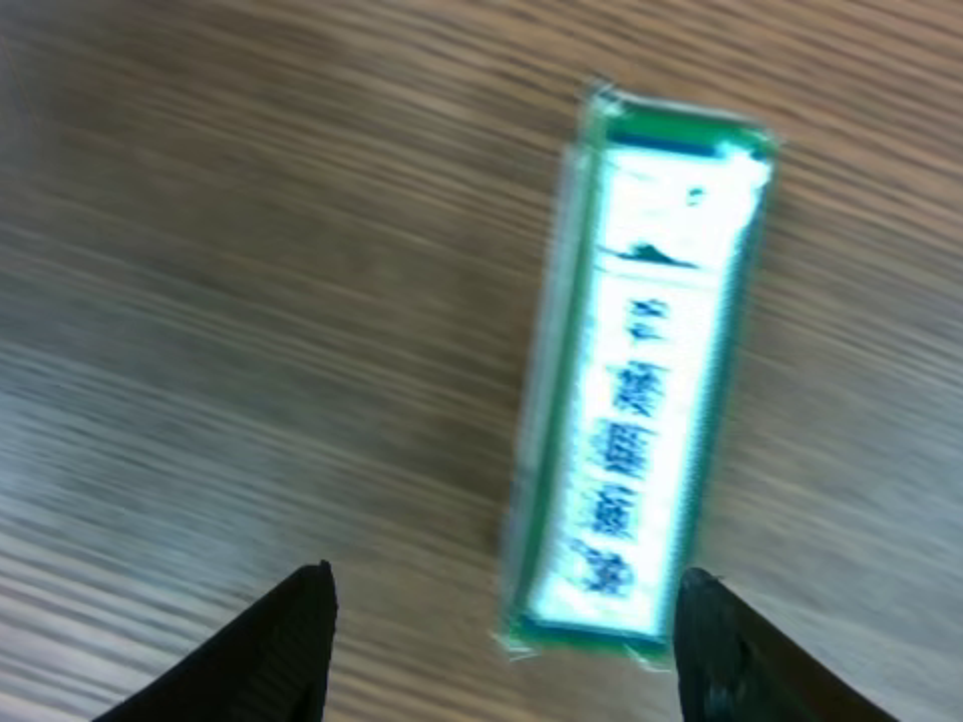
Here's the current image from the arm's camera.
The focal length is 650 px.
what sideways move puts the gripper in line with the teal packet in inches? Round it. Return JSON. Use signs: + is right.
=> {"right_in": 1}
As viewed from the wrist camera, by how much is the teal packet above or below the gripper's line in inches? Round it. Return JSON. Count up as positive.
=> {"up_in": 2}
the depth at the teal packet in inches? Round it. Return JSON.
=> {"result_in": 4}
